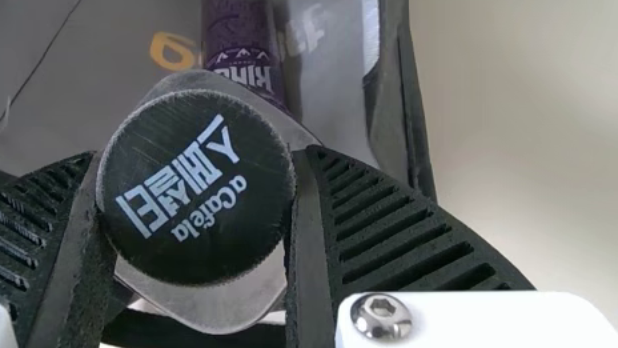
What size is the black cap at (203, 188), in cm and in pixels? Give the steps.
Physical size: about 3.7 cm
Edges: (97, 188), (293, 188)
Apparent size = 293 - 97 = 196 px
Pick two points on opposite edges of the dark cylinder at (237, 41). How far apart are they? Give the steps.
Physical size: about 5.2 cm
Edges: (202, 47), (276, 35)
Apparent size = sqrt((276 - 202)^2 + (47 - 35)^2) = 75 px
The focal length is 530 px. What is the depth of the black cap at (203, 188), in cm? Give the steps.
Depth = focal length * physical size / apparent size = 530 * 3.7 / 196 = 10.0 cm
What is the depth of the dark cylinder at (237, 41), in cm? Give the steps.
Depth = focal length * physical size / apparent size = 530 * 5.2 / 75 = 36.7 cm
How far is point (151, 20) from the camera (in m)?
0.423
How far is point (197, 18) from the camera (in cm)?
41.7
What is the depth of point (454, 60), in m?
0.373
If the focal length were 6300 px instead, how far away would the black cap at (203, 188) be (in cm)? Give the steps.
Depth = focal length * physical size / apparent size = 6300 * 3.7 / 196 = 118.9 cm
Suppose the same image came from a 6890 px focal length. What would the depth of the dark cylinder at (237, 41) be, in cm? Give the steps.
Depth = focal length * physical size / apparent size = 6890 * 5.2 / 75 = 477.7 cm
